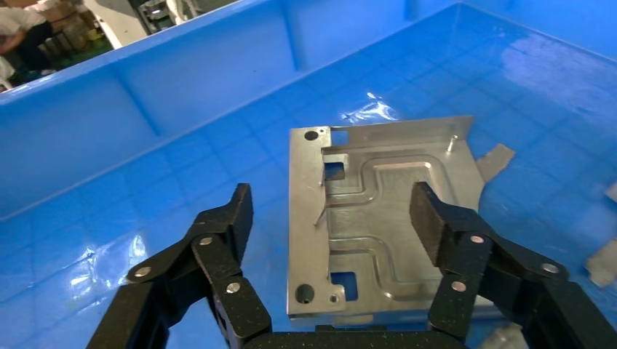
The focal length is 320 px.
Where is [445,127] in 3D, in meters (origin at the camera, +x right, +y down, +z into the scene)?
(0.108, -0.040, 0.251)

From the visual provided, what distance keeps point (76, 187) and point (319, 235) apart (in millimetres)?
235

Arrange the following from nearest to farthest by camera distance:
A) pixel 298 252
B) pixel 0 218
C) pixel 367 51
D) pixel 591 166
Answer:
pixel 298 252, pixel 591 166, pixel 0 218, pixel 367 51

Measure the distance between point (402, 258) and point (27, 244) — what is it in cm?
29.2

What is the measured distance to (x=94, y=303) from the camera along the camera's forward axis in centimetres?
21.5

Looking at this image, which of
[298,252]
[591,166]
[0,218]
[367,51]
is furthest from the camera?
[367,51]

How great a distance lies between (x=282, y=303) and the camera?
200mm

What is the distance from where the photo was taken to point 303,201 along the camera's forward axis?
0.709ft

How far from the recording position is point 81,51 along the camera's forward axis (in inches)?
98.70

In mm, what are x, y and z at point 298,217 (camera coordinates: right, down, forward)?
(-7, 26, 209)

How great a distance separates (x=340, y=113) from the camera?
302 millimetres

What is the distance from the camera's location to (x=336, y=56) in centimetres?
34.9

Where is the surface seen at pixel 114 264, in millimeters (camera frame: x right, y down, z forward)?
(-143, 63, 231)

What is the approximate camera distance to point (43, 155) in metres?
0.254

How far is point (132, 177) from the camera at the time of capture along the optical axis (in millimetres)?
284

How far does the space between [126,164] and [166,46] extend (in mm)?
117

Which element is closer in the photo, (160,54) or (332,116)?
(160,54)

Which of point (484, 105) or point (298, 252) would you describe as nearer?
point (298, 252)

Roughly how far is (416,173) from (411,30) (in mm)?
218

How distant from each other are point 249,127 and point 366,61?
150 mm

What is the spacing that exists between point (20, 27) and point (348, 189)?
2925mm

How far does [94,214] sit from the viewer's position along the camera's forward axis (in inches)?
10.35
